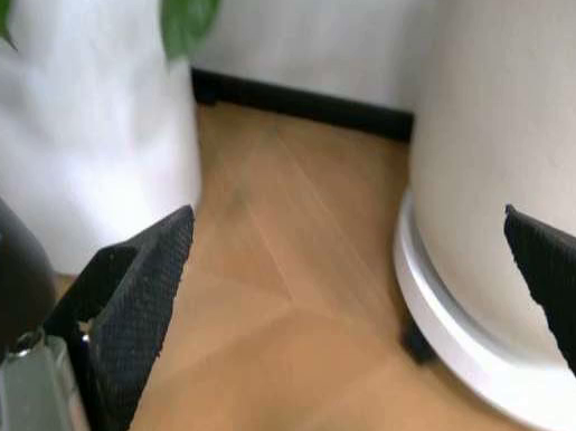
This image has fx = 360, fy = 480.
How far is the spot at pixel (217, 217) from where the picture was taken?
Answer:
73 centimetres.
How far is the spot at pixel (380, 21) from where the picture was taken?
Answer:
77 centimetres.
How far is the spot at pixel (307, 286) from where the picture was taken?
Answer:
62 centimetres.
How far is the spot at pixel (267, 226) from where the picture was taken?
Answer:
71 centimetres.
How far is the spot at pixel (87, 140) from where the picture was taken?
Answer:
52 centimetres.
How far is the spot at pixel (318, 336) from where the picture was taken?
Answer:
56 centimetres.
